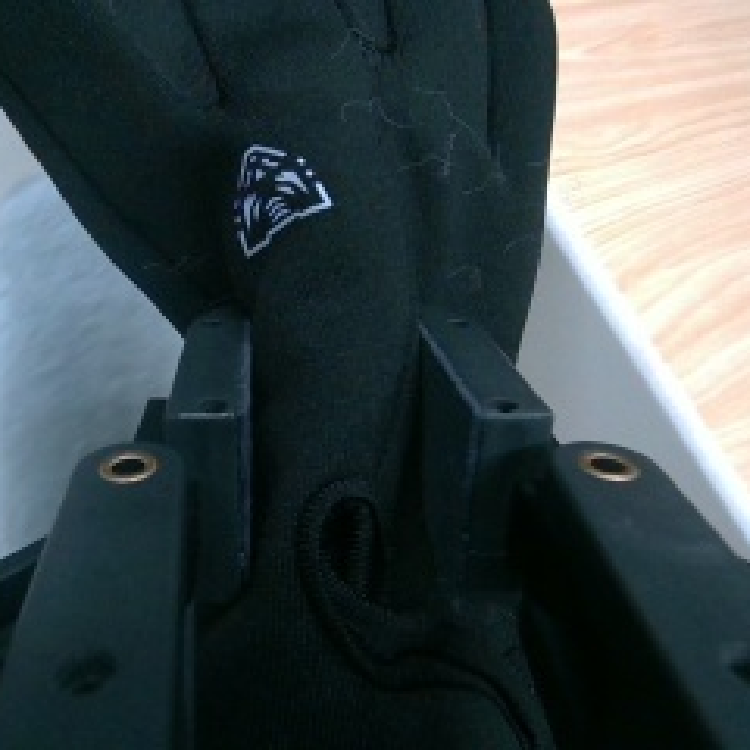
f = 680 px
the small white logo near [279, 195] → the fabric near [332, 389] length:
3 centimetres.
